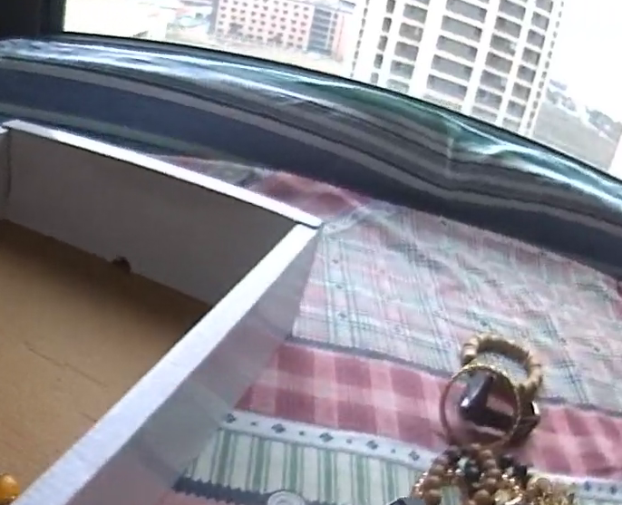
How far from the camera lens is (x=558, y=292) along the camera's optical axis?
69.0 cm

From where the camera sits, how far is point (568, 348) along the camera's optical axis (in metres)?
0.558

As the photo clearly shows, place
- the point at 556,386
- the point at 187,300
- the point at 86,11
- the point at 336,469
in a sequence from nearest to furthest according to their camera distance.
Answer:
the point at 336,469 → the point at 187,300 → the point at 556,386 → the point at 86,11

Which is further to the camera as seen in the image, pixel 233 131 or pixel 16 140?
pixel 233 131

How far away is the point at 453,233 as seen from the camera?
28.38 inches

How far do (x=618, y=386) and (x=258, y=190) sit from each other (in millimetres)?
472

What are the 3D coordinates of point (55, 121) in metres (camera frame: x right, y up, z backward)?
(-0.335, 0.190, -0.694)

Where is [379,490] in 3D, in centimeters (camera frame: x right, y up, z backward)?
(4.9, -14.5, -32.8)

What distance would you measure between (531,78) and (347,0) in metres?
0.318

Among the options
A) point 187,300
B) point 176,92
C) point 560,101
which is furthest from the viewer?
point 560,101

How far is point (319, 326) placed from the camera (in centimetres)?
46.9

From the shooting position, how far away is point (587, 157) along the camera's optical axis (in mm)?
901

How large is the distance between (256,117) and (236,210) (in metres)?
0.334

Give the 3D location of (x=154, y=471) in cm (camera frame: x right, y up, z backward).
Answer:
(-7.1, -10.2, -23.9)

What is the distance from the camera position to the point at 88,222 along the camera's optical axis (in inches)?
18.06

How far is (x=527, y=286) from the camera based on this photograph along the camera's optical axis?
663mm

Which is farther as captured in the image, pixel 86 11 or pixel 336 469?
pixel 86 11

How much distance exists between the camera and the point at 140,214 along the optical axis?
1.440ft

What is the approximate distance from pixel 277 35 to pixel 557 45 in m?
0.459

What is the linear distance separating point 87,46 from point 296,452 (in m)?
0.660

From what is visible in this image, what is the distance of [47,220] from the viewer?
47.1 cm

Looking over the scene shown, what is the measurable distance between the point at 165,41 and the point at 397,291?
21.10 inches

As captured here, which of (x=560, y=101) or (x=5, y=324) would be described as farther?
(x=560, y=101)
